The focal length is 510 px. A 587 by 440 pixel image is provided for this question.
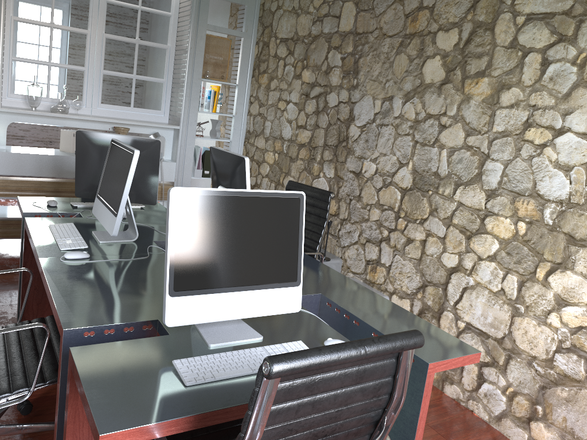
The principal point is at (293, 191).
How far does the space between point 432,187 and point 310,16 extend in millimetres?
1973

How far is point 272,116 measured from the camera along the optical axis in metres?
4.73

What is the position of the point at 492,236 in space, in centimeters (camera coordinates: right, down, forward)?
(106, 24, 271)

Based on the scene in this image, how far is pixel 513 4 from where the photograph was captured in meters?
2.64

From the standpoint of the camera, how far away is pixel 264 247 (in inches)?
65.9

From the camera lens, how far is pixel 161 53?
4947mm

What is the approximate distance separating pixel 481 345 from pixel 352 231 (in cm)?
124

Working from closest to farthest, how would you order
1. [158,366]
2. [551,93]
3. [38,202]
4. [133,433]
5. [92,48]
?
[133,433]
[158,366]
[551,93]
[38,202]
[92,48]

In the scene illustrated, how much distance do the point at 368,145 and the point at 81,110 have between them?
2.73 meters

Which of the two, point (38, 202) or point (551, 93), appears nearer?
point (551, 93)

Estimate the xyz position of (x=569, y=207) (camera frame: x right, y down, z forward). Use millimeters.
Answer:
(1290, 75, 2372)

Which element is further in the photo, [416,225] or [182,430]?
[416,225]

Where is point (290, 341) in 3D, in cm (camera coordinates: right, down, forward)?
(-1, 50, 168)

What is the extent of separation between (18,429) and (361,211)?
2.40 metres

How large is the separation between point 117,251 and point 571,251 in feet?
6.91

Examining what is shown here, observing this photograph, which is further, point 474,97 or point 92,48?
point 92,48

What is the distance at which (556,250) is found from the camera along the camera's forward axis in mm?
2412

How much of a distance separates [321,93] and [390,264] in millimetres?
1523

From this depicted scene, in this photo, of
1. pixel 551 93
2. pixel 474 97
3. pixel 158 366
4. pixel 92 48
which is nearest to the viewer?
pixel 158 366

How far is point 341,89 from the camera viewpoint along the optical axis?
3.85 metres

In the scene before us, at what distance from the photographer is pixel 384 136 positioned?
11.3 ft

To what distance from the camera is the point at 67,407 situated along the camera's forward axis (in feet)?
4.76

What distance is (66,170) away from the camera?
14.4 feet
